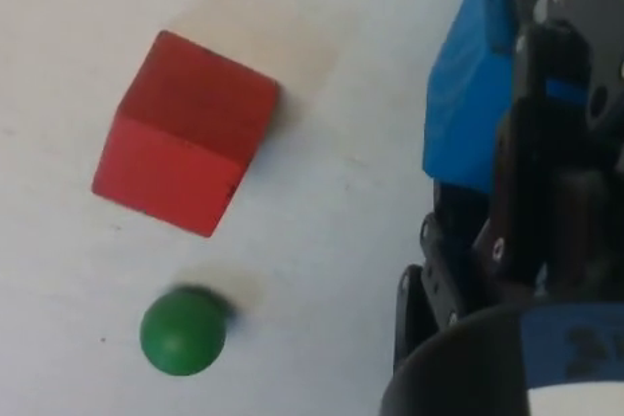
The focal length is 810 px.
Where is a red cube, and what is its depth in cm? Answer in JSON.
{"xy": [193, 114], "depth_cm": 29.4}
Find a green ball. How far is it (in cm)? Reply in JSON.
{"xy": [184, 325], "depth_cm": 41.2}
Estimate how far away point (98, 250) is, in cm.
42.1
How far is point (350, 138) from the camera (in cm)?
34.3
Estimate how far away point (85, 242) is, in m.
0.418
